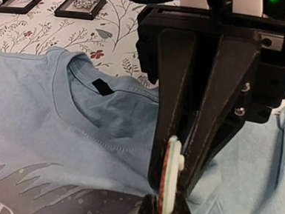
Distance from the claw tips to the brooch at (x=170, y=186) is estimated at 0.019 metres.
